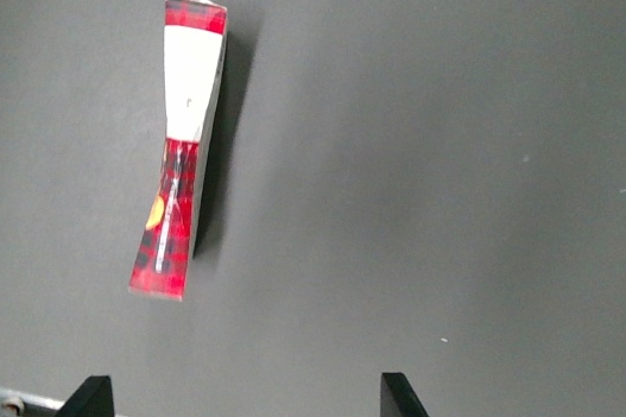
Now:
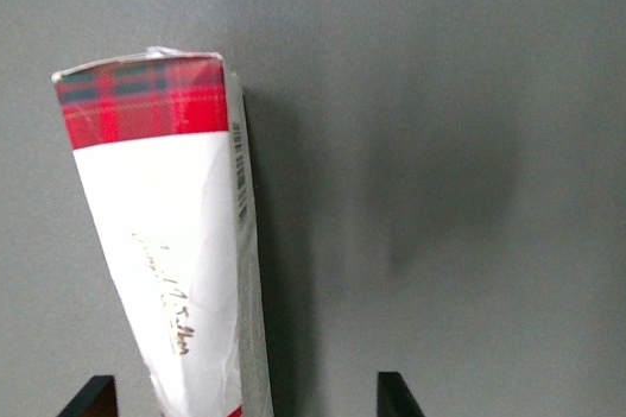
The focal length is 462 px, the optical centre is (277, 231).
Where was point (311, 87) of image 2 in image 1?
[259, 39]
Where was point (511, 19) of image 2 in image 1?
[362, 36]
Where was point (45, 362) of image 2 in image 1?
[76, 148]
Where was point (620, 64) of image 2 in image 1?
[406, 74]
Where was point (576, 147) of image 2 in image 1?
[380, 109]
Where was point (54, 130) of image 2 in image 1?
[121, 20]
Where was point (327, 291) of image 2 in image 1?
[241, 149]
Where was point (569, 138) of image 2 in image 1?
[377, 103]
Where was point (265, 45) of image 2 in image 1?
[242, 11]
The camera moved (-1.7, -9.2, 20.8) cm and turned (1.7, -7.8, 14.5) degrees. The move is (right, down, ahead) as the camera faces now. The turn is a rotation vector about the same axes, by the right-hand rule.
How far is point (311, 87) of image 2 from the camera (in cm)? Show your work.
Same point in image 1: (259, 39)
Lens distortion: small
Without the rotation = (259, 39) rotated by (-1.7, 7.8, -14.5) degrees = (276, 58)
Disparity in x = 276 − 311 = -35 px
Pixels from centre = 276 − 277 = -1 px
Depth = (focal length × move right − pixels from centre × move ahead) ÷ disparity = (462 × (-1.7) − (-1) × 20.8) ÷ (-35) = (-785.4 − (-20.8)) ÷ (-35) = -764.6 ÷ (-35) = 21.8 cm
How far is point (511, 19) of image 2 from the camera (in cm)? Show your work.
Same point in image 1: (362, 36)
Lens distortion: small
Without the rotation = (362, 36) rotated by (-1.7, 7.8, -14.5) degrees = (375, 24)
Disparity in x = 375 − 511 = -136 px
Pixels from centre = 375 − 277 = 98 px
Depth = (focal length × move right − pixels from centre × move ahead) ÷ disparity = (462 × (-1.7) − 98 × 20.8) ÷ (-136) = (-785.4 − 2038.4) ÷ (-136) = -2823.8 ÷ (-136) = 20.8 cm
